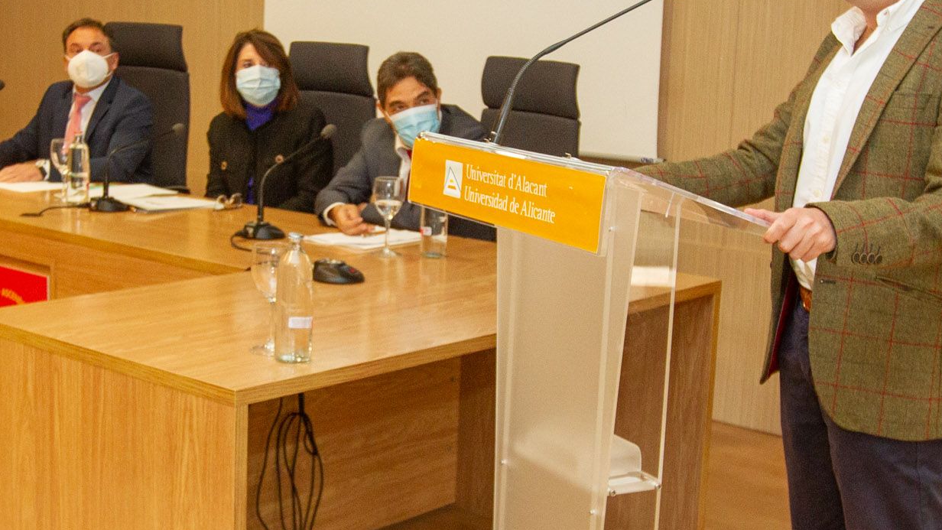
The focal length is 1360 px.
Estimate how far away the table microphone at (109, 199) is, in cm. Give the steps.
Edges: (85, 207), (183, 126)
Actual size parallel to the image plane ≈ 34.8 cm
Size in pixels = √((183 - 85)² + (207 - 126)²) = 127 px
Depth = focal length × actual size / size in pixels = 1360 × 34.8 / 127 = 372.7 cm
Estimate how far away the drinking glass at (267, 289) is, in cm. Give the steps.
Edges: (268, 243), (258, 351)
Actual size parallel to the image plane ≈ 19.6 cm
Size in pixels = √((268 - 258)² + (351 - 243)²) = 108 px
Depth = focal length × actual size / size in pixels = 1360 × 19.6 / 108 = 246.8 cm
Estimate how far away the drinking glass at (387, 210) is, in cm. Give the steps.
Edges: (387, 176), (387, 256)
Actual size parallel to the image plane ≈ 18.1 cm
Size in pixels = 256 - 176 = 80 px
Depth = focal length × actual size / size in pixels = 1360 × 18.1 / 80 = 307.7 cm
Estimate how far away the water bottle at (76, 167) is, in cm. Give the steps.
Edges: (77, 137), (77, 206)
Actual size parallel to the image plane ≈ 19.6 cm
Size in pixels = 206 - 137 = 69 px
Depth = focal length × actual size / size in pixels = 1360 × 19.6 / 69 = 386.3 cm
